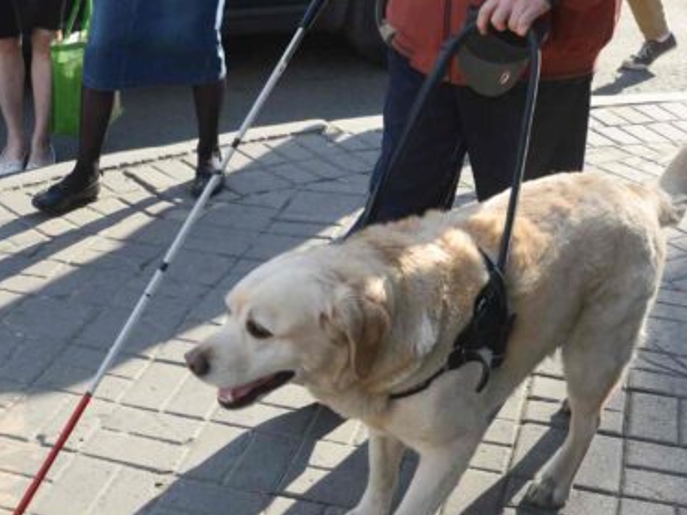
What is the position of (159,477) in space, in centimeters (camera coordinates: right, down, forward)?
(-49, 58, 349)

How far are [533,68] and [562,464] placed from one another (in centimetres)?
108

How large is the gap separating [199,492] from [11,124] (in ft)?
8.23

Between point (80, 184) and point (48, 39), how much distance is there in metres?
0.71

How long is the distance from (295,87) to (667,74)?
2.17m

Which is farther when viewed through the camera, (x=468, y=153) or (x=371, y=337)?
(x=468, y=153)

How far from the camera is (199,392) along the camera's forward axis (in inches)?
152

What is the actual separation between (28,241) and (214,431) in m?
1.41

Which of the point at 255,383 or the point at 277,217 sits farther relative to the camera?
the point at 277,217

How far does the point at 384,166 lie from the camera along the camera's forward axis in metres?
3.50

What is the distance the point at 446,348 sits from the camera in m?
2.85

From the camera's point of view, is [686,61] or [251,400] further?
[686,61]

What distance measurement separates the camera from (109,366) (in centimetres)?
361

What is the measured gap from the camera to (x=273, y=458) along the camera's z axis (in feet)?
11.9

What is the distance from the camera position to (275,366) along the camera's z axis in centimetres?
272

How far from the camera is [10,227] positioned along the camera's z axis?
4.85 meters

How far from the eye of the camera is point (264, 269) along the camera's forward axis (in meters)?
2.79

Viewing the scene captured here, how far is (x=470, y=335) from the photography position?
287 cm

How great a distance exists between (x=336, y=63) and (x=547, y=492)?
4.35 m

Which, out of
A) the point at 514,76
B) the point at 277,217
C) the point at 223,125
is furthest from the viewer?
the point at 223,125

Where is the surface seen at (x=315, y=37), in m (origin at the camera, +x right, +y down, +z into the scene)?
(-0.16, -1.30, 7.72)

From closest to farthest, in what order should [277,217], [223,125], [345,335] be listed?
[345,335] < [277,217] < [223,125]

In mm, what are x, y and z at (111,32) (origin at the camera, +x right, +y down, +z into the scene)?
(-874, -849, 4874)
